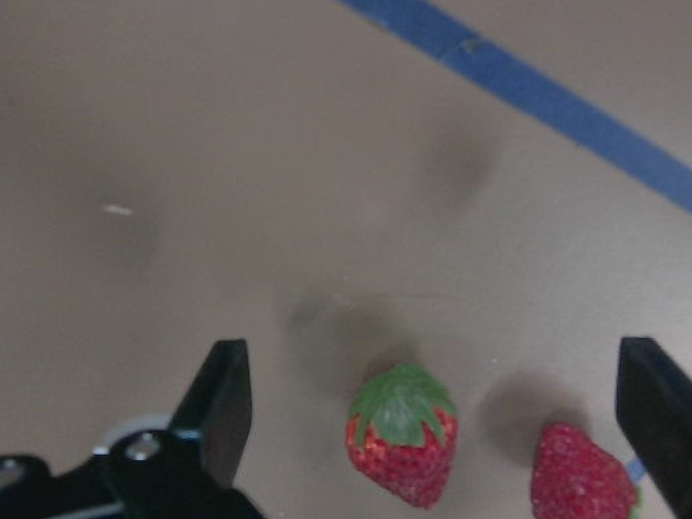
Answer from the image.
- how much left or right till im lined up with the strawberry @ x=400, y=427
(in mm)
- 8 mm left, more or less.
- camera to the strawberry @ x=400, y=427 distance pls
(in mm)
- It's about 158 mm away.
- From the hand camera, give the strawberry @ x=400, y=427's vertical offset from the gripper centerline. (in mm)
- Estimate: 17 mm down.
